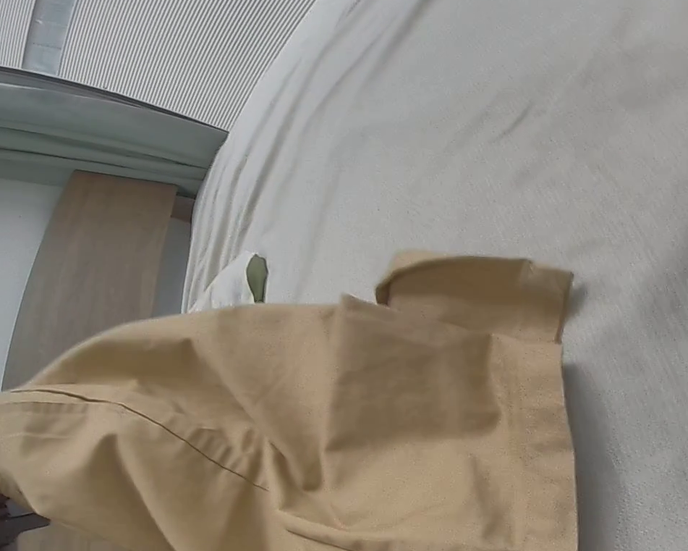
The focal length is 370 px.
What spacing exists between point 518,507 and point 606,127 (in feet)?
0.623

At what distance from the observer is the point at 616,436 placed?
11.7 centimetres

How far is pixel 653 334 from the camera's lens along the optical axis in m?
0.118

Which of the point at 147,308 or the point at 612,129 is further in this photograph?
the point at 147,308

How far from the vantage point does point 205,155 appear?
1.356 metres

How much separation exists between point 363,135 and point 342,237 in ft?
0.358

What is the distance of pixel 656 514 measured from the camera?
0.297 ft

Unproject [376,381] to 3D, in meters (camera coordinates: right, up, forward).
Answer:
(0.014, -0.049, 0.171)

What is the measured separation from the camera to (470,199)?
0.236m

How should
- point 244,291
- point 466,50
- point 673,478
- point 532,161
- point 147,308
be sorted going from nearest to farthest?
point 673,478 < point 532,161 < point 466,50 < point 244,291 < point 147,308

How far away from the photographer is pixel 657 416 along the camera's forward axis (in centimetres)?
10.6

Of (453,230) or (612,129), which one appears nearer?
(612,129)

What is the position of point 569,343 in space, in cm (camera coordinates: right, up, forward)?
(10.3, -2.8, 15.1)

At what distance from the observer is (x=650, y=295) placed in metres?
0.124

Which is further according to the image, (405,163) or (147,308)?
(147,308)

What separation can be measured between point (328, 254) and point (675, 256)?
309 mm

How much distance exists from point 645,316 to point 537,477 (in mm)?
83

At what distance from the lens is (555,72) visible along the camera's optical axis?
0.204 m

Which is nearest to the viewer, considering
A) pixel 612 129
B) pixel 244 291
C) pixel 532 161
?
pixel 612 129

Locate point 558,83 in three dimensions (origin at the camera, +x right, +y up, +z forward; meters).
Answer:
(0.117, 0.123, 0.200)

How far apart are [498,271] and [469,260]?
0.015m

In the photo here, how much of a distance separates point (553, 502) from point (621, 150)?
0.551 feet

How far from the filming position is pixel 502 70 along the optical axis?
0.245m
